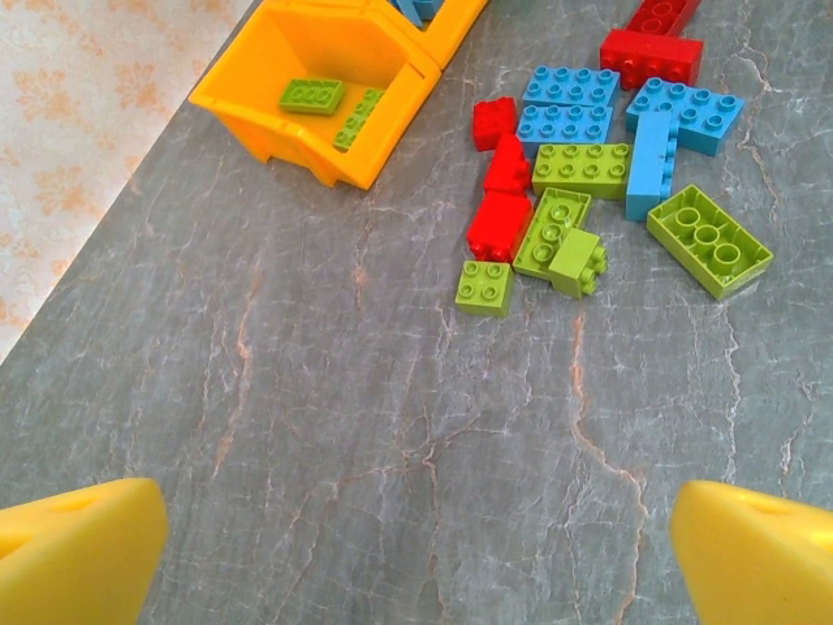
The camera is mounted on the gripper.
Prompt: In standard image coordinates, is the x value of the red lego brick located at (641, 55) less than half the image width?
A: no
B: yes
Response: A

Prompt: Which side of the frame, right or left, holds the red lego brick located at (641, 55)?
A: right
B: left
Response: A

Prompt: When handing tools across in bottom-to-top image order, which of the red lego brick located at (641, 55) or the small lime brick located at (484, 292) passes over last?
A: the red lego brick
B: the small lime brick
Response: A

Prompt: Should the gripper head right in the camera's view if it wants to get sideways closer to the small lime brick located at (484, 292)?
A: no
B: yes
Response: B

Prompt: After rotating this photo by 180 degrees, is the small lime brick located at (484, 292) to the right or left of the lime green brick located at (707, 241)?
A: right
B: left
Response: A

